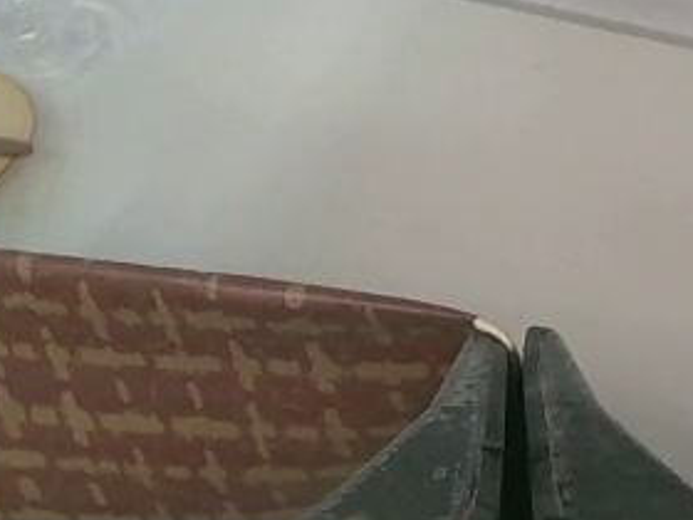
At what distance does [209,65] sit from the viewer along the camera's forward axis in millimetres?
850

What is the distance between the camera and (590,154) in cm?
72.2

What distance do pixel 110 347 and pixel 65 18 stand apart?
0.802 meters

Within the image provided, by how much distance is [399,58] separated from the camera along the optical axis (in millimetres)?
827

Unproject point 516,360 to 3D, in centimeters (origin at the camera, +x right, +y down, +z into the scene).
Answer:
(2.2, 1.3, 12.4)

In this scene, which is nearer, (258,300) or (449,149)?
(258,300)

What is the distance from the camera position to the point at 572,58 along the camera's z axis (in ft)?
2.626

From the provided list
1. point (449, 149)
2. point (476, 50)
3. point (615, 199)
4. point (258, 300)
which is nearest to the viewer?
point (258, 300)

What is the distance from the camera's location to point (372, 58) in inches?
32.70

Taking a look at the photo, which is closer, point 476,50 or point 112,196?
point 112,196

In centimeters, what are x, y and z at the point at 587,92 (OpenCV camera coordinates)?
(19.7, -13.7, 77.0)

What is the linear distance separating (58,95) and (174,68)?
9.4 centimetres

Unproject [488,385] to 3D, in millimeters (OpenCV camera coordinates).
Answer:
(17, 15, 114)

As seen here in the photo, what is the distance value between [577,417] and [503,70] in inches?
28.72

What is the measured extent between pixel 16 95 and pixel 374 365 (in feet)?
2.354

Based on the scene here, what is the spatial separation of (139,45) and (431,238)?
34.9 centimetres

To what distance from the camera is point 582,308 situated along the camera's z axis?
63.2cm

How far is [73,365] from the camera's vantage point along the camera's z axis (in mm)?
176

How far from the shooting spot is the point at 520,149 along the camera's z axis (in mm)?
736

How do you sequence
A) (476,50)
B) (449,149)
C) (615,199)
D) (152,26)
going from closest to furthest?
(615,199), (449,149), (476,50), (152,26)

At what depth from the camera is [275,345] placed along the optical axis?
0.532 feet

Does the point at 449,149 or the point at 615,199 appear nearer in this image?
the point at 615,199

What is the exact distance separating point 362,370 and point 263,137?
0.638 m
